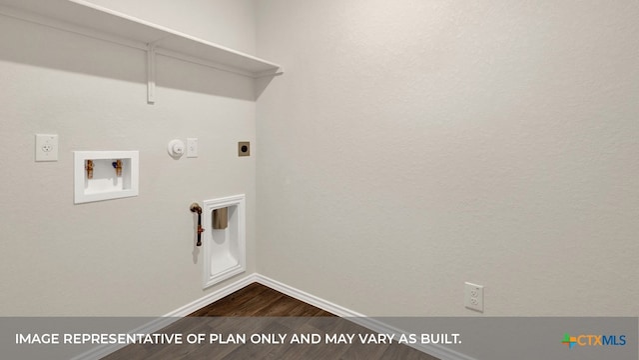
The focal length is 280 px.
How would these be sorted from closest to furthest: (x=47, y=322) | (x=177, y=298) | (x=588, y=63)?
(x=588, y=63) → (x=47, y=322) → (x=177, y=298)

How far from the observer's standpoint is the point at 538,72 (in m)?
1.18

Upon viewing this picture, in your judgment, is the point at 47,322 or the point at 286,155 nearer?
the point at 47,322

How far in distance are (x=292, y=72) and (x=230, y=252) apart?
150 cm

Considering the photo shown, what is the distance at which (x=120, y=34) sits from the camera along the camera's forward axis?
147 cm

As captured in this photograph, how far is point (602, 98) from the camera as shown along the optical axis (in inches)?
42.3

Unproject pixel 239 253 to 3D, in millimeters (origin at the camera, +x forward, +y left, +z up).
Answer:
(2232, 645, -589)

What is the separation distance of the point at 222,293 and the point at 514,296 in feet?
6.07

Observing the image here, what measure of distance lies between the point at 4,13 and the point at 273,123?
4.58ft

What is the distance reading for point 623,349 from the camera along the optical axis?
3.74 ft

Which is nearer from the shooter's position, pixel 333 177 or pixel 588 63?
pixel 588 63

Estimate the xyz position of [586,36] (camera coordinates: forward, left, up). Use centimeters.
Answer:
(109, -105, 56)

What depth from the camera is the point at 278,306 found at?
199 centimetres

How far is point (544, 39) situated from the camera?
45.9 inches

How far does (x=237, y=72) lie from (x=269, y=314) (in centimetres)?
176

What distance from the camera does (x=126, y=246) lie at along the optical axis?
5.14ft

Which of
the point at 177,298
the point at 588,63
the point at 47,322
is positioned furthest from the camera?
the point at 177,298

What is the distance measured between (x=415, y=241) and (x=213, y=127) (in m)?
1.53

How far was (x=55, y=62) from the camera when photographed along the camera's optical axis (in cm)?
129

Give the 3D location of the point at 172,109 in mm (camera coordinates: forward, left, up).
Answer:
(1726, 914, 437)

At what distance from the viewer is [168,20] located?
169cm

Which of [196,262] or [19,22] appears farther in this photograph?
[196,262]

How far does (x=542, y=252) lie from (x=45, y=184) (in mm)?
2265
